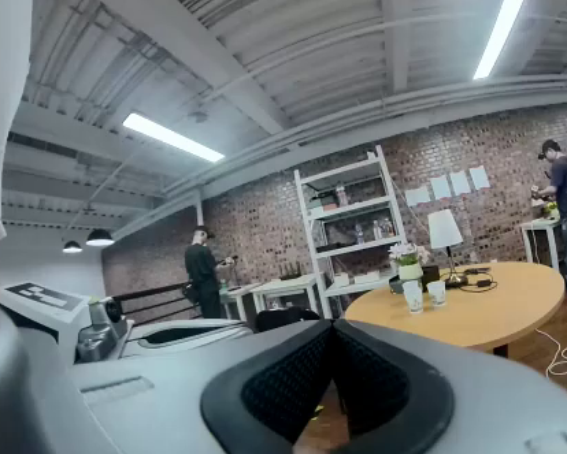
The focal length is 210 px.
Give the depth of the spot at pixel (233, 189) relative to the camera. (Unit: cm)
355 cm
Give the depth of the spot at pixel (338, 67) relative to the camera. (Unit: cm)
189 cm
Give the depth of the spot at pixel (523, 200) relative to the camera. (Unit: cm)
150 cm
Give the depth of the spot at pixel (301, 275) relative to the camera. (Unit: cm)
288 cm
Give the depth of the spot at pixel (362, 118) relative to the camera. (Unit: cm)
224 cm
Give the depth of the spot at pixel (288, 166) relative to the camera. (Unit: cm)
307 cm
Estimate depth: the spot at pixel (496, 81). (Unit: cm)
129 cm
